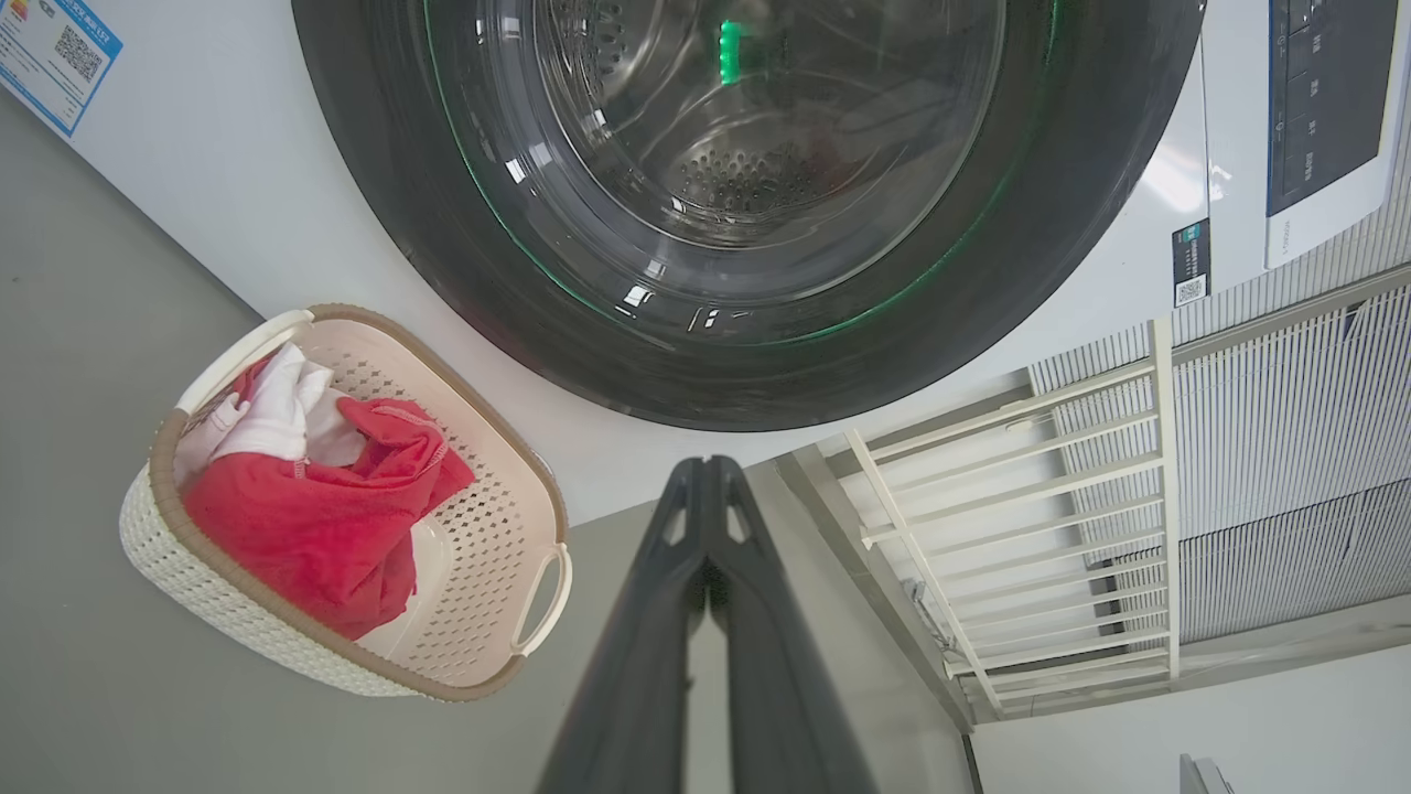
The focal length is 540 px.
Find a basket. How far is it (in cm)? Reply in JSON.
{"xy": [448, 652], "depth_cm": 48.0}
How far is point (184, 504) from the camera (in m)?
0.33
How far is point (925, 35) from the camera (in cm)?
33.3
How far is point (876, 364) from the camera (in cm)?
41.9
